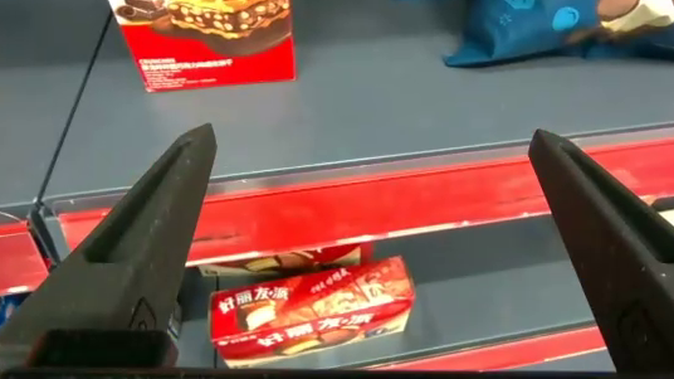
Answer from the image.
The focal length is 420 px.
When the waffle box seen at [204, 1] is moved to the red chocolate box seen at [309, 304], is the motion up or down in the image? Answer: down
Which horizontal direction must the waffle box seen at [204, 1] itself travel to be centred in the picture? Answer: right
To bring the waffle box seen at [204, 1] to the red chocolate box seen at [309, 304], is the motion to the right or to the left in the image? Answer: right
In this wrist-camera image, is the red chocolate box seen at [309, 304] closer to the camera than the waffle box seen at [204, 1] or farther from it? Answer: farther
